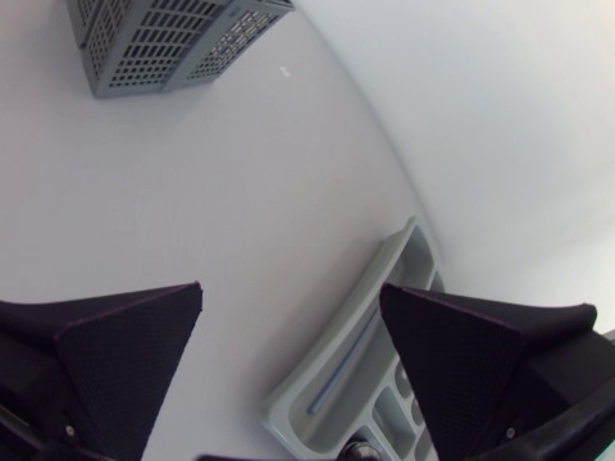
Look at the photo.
- If I'm looking through this camera, how far away is the spot at pixel (335, 228)? Round it.
- 0.35 meters
- The spot at pixel (188, 87) is it farther from camera than the spot at pixel (308, 138)?
- No
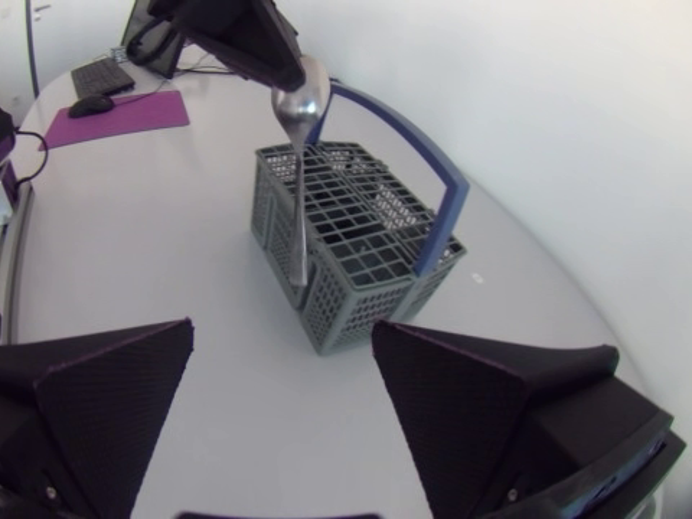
- If I'm looking through this camera, how far away is the spot at pixel (346, 340)? Round it.
- 0.32 meters
- The spot at pixel (378, 469) is it farther from camera than the spot at pixel (485, 150)?
- No
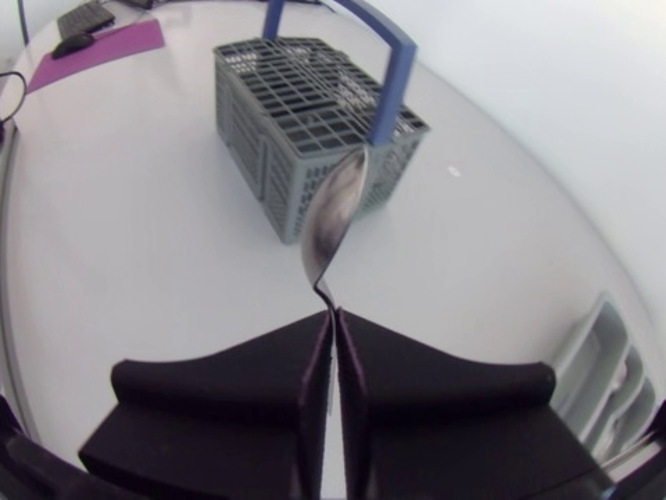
- If I'm looking through this camera, how far away is the spot at pixel (193, 284)? Round it.
- 0.27 meters
- The spot at pixel (301, 60) is it farther from camera than the spot at pixel (222, 167)?
- No
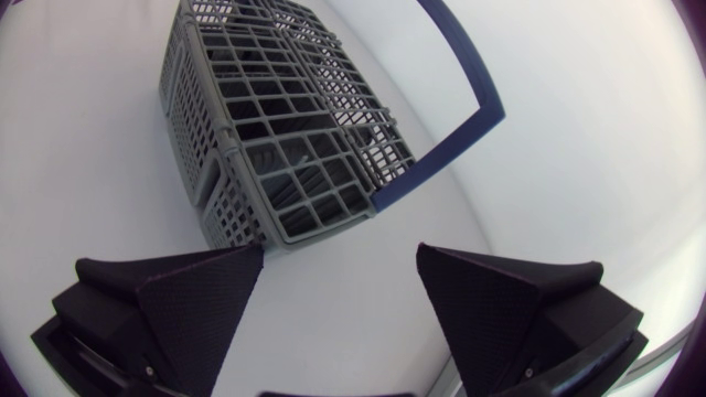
- If I'm looking through this camera, how far away is the spot at pixel (282, 98)? Round it.
- 0.14 meters
- The spot at pixel (389, 46) is it farther from camera than the spot at pixel (373, 125)?
- Yes
